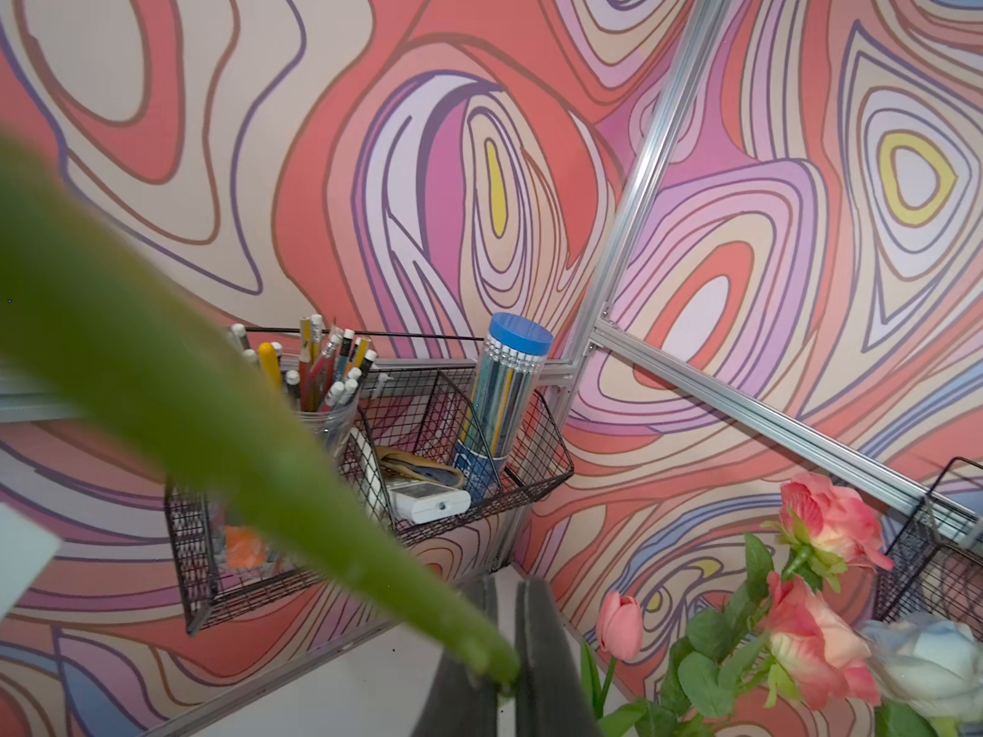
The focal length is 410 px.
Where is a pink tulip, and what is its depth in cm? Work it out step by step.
Location: (618, 625)
Edge pixels: (597, 620), (643, 633)
Span in pixels = sqrt((643 - 597)^2 + (633 - 620)^2) = 48 px
True span: about 3.9 cm
Distance = focal length * true span / span in pixels = 410 * 3.9 / 48 = 33.3 cm
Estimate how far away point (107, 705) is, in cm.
42.0
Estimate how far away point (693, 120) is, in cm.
59.7
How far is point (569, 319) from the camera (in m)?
0.683
